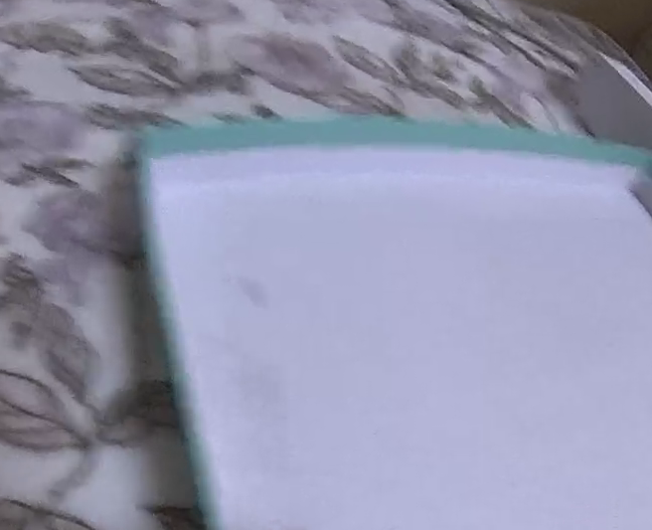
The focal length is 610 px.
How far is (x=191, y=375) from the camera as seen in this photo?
19.2 cm

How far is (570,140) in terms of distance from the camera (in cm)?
31.1

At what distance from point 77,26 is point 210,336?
0.252 metres

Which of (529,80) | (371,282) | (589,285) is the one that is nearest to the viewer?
(371,282)

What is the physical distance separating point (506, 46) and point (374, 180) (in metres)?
0.237

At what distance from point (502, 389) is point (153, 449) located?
0.414ft

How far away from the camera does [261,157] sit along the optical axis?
0.264 metres

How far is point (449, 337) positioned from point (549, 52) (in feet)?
1.105

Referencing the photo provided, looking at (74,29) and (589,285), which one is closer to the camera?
(589,285)

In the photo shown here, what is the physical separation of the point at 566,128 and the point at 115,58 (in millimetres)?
270

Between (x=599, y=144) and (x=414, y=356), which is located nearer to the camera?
(x=414, y=356)

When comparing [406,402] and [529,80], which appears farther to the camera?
[529,80]

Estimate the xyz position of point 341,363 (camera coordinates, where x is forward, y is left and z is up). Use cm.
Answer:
(20.8, -0.5, -3.4)

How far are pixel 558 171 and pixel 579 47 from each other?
24.7cm

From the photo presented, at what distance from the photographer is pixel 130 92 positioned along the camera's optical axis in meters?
0.297

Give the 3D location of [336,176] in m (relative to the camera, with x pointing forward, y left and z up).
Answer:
(0.276, -0.006, 0.040)

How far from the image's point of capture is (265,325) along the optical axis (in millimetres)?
212

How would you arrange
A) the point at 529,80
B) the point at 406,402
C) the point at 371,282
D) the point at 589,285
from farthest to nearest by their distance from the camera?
the point at 529,80 > the point at 589,285 > the point at 371,282 > the point at 406,402

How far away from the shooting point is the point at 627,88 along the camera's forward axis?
0.350 metres

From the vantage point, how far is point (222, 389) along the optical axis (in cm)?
19.1

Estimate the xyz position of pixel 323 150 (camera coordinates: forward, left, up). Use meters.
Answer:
(0.273, 0.000, 0.052)

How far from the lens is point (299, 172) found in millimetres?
271

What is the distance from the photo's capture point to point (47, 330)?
0.196 m
